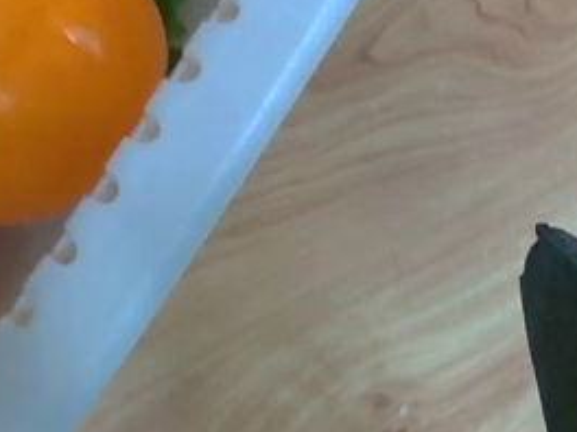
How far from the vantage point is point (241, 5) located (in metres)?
0.153

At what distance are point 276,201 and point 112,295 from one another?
0.154 metres

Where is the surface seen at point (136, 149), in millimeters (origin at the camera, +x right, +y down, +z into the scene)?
(-25, -11, 152)

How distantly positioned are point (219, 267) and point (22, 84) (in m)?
0.124

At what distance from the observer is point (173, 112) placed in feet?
0.498

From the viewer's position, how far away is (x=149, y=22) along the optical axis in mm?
205

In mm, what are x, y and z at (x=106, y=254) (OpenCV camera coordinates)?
(-29, 6, 150)

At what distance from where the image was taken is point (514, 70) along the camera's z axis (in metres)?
0.308

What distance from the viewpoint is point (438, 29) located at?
0.306 meters

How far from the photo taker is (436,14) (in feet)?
1.005

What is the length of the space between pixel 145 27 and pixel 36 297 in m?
0.077

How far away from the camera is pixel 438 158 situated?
30.5 cm

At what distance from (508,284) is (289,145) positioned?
83 mm

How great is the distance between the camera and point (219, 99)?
152mm

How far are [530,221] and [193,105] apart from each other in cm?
18.2

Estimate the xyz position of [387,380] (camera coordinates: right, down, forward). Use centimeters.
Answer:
(3.1, 5.1, 30.2)

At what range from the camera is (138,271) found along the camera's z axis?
15.0cm
